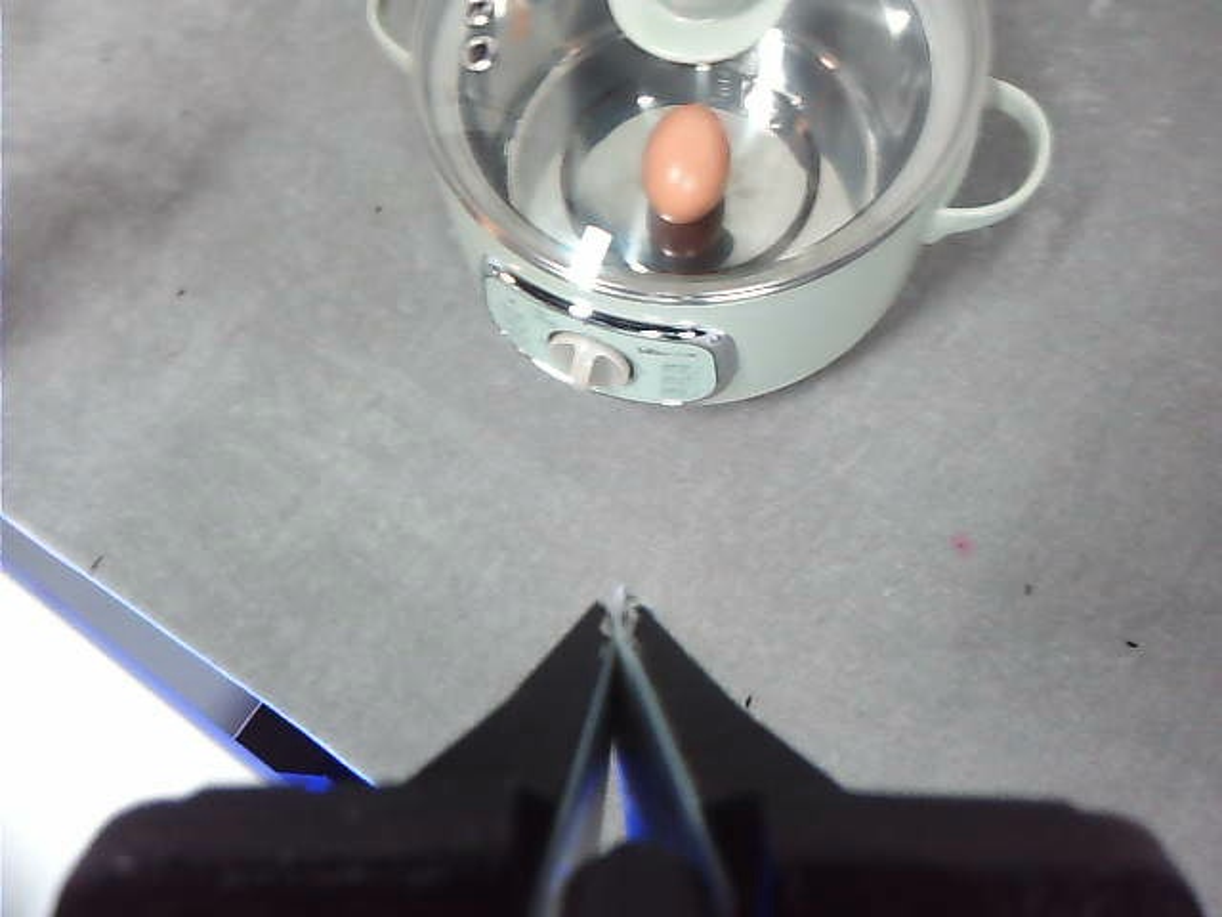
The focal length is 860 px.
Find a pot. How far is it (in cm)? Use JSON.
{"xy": [850, 104], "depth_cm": 43.8}
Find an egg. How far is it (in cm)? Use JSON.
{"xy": [684, 170], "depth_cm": 40.6}
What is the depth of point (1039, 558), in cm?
42.9
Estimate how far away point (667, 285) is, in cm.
33.8
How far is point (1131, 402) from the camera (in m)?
0.45
